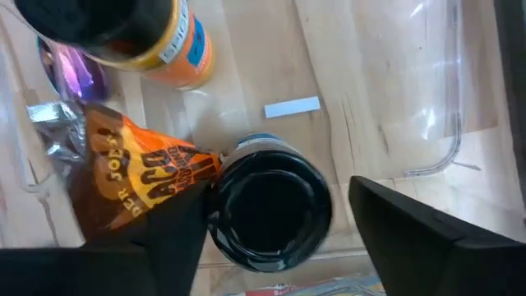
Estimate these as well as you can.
Width of the black-lidded jar please. (in centimetres) Digits only.
4.3
